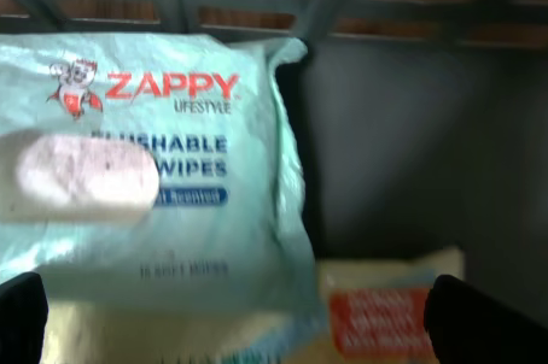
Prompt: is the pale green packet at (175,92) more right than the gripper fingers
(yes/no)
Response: No

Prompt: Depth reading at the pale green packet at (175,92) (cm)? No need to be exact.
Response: I'd say 10 centimeters.

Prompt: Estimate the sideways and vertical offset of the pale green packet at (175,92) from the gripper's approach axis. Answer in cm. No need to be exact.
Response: It's 1 centimeter left and 4 centimeters up.

